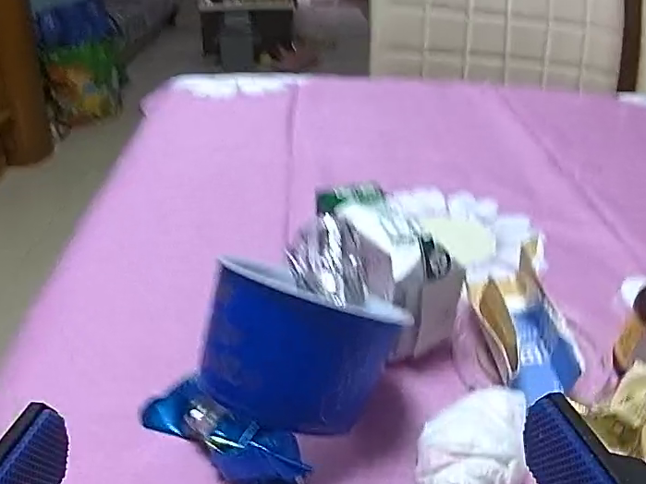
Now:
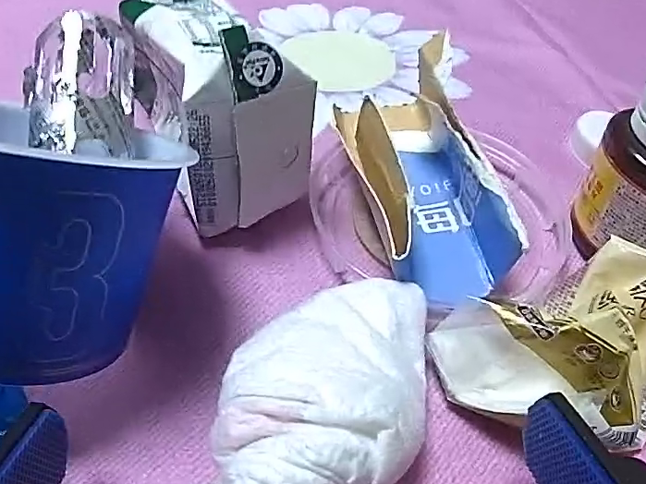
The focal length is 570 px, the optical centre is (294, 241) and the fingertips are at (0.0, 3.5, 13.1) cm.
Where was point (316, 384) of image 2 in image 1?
[477, 437]
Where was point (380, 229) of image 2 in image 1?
[497, 358]
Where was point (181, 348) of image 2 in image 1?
[376, 430]
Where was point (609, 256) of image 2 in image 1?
[633, 374]
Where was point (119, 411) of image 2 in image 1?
[342, 464]
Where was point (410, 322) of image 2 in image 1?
[518, 411]
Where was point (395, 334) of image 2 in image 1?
[511, 417]
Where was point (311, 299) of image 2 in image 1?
[464, 397]
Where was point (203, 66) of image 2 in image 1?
[404, 257]
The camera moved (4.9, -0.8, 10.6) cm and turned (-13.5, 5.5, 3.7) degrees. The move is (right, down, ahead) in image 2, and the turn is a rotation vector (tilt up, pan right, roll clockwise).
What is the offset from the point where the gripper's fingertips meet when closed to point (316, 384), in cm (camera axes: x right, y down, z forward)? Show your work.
In image 1: (477, 437)
Lens distortion: too large to triangulate
Depth: about 11.6 cm
Right of the camera = (x - centre x) * depth / focal length = (316 - 294) * 11.6 / 570 = 0.4 cm
Down from the camera = (y - centre y) * depth / focal length = (384 - 241) * 11.6 / 570 = 2.9 cm
From the fingertips = (right, down, depth) - fingertips = (0.4, 2.9, 11.6) - (0.0, 3.5, 13.1) = (0.4, -0.6, -1.5) cm
Between the fingers? yes
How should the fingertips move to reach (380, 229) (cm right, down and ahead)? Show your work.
In image 1: (497, 358)
Lens distortion: too large to triangulate
Depth: about 17.3 cm
Right of the camera = (x - centre x) * depth / focal length = (380 - 294) * 17.3 / 570 = 2.6 cm
Down from the camera = (y - centre y) * depth / focal length = (229 - 241) * 17.3 / 570 = -0.4 cm
From the fingertips = (right, down, depth) - fingertips = (2.6, -0.4, 17.3) - (0.0, 3.5, 13.1) = (2.6, -3.9, 4.2) cm
Between the fingers? no
